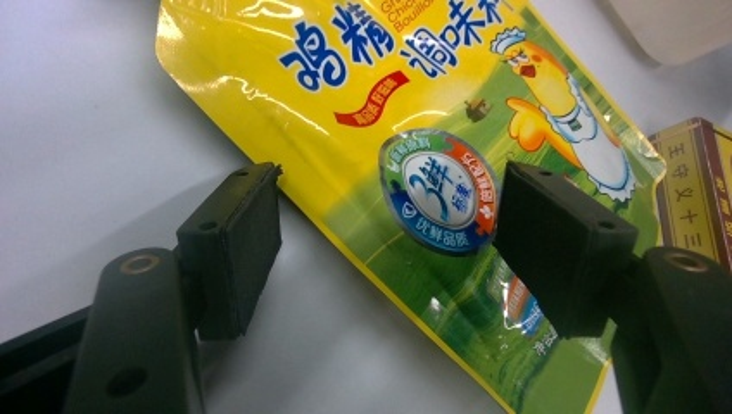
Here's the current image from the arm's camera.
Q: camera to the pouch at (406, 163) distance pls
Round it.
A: 11 centimeters
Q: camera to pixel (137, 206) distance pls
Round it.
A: 9 centimeters
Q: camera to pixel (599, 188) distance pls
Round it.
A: 13 centimeters
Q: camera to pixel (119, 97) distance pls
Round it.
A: 10 centimeters
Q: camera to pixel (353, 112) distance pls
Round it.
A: 11 centimeters
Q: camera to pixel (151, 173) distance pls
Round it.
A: 10 centimeters
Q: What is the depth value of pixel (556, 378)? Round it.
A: 11 centimeters
